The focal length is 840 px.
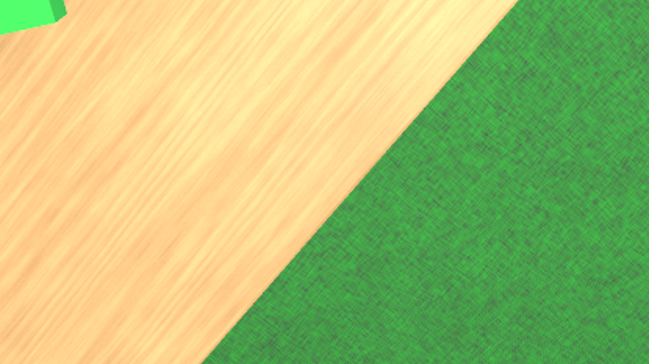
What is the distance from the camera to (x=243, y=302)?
38.3 cm

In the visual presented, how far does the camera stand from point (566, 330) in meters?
1.169

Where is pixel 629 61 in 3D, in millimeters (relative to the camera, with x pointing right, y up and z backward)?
(372, 147, -1066)

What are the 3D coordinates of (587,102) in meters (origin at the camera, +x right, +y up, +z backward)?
(0.325, 0.098, -1.074)

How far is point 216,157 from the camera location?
361 millimetres

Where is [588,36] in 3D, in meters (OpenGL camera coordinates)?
(0.318, 0.175, -1.049)

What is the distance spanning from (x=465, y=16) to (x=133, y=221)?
0.166 m

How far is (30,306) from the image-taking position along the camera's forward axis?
0.369m

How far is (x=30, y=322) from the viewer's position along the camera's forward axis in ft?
1.216

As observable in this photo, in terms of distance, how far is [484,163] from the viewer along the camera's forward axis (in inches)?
42.43

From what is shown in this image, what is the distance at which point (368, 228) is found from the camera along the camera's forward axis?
1081 mm

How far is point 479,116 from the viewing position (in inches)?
41.67

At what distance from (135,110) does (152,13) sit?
0.133 feet

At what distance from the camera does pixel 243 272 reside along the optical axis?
1.242 feet
